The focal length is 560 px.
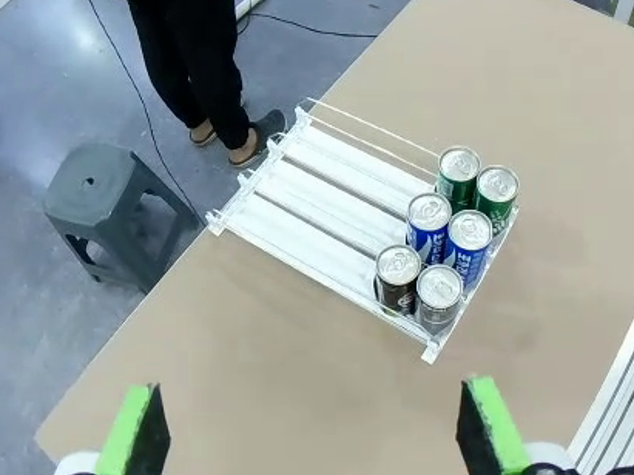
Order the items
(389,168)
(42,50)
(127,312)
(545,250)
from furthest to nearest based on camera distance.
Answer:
(42,50) → (127,312) → (389,168) → (545,250)

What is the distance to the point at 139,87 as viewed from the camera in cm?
225.1

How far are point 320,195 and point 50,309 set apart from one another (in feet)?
4.61

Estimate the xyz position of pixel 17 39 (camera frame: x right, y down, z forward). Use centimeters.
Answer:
(-163.3, -106.7, 258.2)

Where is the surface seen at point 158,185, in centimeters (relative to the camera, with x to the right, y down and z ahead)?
(-49.0, -15.8, 165.9)

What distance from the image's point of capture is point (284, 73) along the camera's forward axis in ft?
7.18

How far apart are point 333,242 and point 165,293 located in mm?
255

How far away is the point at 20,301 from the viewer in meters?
1.83

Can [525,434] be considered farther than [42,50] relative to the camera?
No

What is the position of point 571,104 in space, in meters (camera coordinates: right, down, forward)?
(0.426, -0.220, 0.843)

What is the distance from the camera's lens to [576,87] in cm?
85.7

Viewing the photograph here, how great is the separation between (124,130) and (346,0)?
3.692 feet

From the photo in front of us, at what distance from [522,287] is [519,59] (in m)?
0.43

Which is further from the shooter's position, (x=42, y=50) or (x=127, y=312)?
(x=42, y=50)

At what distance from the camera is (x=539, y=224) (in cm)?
75.6

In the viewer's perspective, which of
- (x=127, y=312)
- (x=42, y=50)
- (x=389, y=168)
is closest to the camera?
(x=389, y=168)

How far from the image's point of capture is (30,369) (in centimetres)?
170.4

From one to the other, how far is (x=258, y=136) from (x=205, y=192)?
28.2cm

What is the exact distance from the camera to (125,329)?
76.6 centimetres

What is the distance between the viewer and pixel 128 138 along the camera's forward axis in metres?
2.13

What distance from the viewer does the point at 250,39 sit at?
2292mm

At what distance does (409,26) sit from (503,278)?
1.671 ft

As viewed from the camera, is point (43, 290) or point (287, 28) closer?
point (43, 290)
